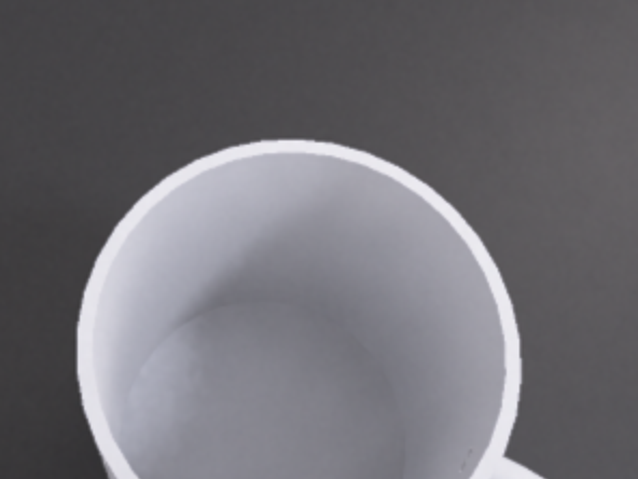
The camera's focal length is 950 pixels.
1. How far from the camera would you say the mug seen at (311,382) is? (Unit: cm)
29.5 cm
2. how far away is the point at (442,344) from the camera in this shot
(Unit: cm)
24.4 cm
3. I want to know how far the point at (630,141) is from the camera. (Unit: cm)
34.9 cm
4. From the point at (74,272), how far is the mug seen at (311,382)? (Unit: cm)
8.2 cm
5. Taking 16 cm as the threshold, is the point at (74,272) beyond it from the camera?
Yes
